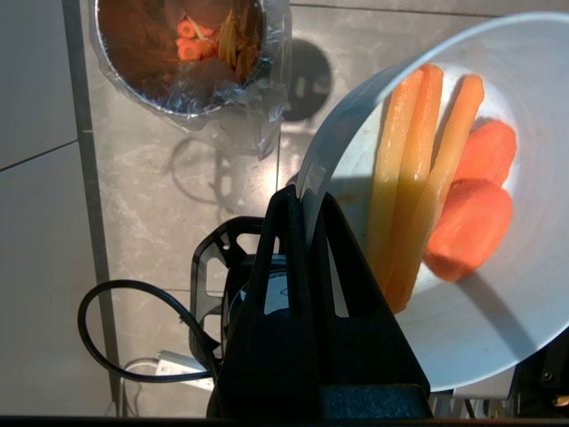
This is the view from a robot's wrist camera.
**Assess if the spot at (140, 150) is at a larger distance from the camera than the spot at (161, 35).**
Yes.

**the spot at (44, 386) further from lens than the spot at (102, 170)**
No.

**How far does the camera sit from the spot at (13, 389), in inches? Round it.**
20

**Work out how far the spot at (13, 389) is from the spot at (161, 35). I need it in inches. Round it.**
22

**Check whether the distance from the camera to the spot at (233, 182) is below 20 inches.**
No.

